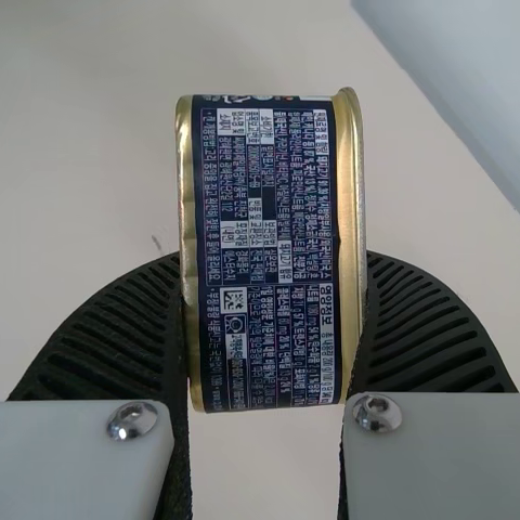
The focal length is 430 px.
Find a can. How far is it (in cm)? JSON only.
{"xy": [272, 219], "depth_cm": 10.3}
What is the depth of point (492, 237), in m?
0.414
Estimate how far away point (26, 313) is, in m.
0.255
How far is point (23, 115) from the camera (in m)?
0.293
